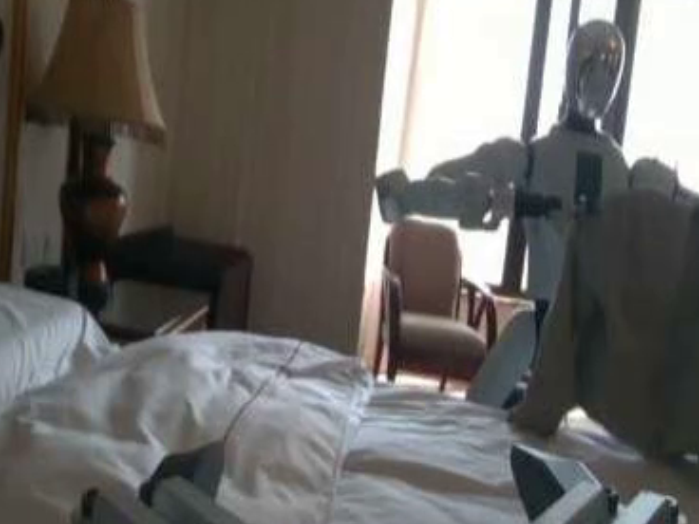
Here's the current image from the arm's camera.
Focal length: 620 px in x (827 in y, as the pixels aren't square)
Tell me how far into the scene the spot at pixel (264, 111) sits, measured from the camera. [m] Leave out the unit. 3.35
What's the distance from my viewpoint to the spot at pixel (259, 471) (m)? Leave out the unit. 0.90
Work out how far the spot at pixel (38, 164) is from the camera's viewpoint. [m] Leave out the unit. 2.04
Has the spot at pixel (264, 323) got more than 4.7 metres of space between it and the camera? Nope
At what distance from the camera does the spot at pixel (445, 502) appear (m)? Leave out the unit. 1.05
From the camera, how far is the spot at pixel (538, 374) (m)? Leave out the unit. 1.50
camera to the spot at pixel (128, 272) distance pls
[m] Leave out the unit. 2.51
